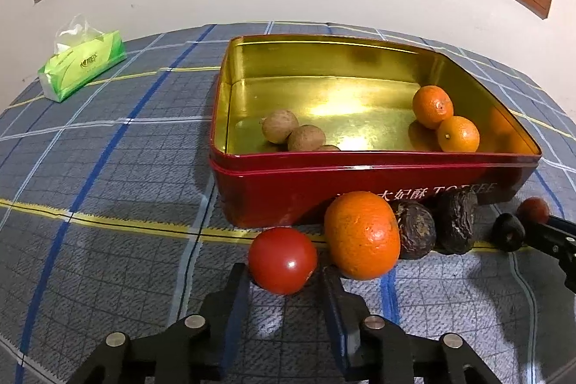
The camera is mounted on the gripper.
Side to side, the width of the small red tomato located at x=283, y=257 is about 3 centimetres.
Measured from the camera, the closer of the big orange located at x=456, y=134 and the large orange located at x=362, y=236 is the large orange.
